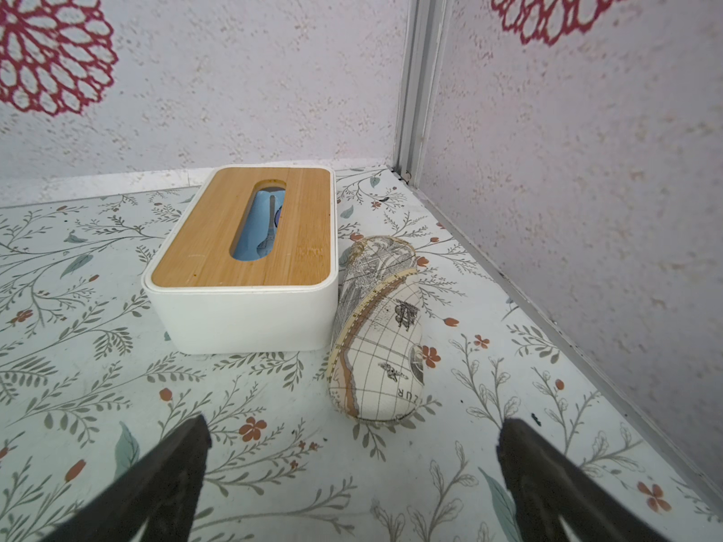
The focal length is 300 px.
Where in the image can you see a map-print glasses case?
(381,329)

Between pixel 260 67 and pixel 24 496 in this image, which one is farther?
pixel 260 67

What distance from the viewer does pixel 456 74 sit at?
40.0 centimetres

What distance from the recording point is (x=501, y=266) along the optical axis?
38.1 centimetres

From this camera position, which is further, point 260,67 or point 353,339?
point 260,67

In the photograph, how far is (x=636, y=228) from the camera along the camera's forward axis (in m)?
0.242

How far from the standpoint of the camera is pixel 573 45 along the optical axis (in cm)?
26.0

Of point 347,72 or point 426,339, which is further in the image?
point 347,72

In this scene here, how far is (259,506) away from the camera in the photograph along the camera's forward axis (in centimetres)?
15.9

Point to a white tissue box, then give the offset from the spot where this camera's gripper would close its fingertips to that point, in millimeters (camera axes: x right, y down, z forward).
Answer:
(244, 262), offset (-76, -54, 107)

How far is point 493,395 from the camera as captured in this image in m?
0.210

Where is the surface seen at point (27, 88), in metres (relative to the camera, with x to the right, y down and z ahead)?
(-0.377, -0.193, 0.331)

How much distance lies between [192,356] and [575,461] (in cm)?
25.6

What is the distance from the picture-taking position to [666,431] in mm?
244

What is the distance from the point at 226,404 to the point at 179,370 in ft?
0.149

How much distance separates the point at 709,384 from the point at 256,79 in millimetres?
529

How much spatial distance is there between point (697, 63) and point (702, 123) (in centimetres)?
3.6

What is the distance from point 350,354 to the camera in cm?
18.9

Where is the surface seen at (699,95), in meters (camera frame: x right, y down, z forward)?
(0.217, -0.106, 0.195)
